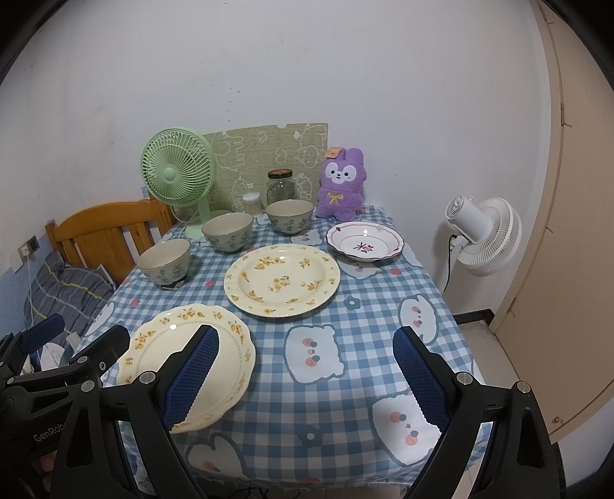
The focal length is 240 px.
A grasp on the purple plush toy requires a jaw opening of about 11.8 centimetres.
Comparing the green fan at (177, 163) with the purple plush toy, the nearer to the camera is the green fan.
